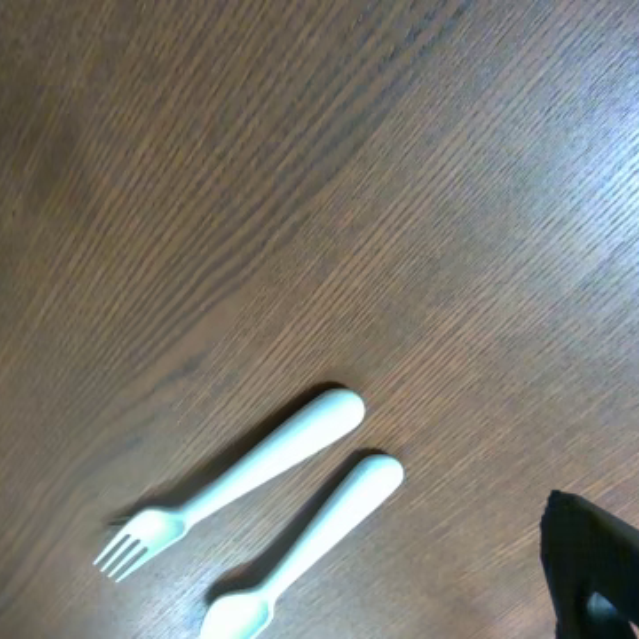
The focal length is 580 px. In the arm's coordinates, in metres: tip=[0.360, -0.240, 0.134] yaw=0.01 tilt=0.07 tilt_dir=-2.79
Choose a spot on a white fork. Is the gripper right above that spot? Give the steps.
White fork: at (329, 418)
Going straight down, the gripper lands at: (259, 249)
Error right in the image ≈ 0.031 m
Error up in the image ≈ -0.072 m
Image right, in the arm's axes = (cos(yaw), sin(yaw)) = (cos(0.01), sin(0.01)) = (1.000, 0.010)
Image up, in the arm's axes = (-sin(yaw), cos(yaw)) = (-0.010, 1.000)
Move = error right · image right + error up · image up = 0.031 · (1.000, 0.010) + (-0.072) · (-0.010, 1.000) = (0.032, -0.072) m
New position = tip + move = (0.360, -0.240) + (0.032, -0.072) = (0.392, -0.312) m
Distance to move = √(0.032² + (-0.072)²) = 0.079 m
Lined up (within 0.02 m)? 0.079 ≥ 0.02, so no
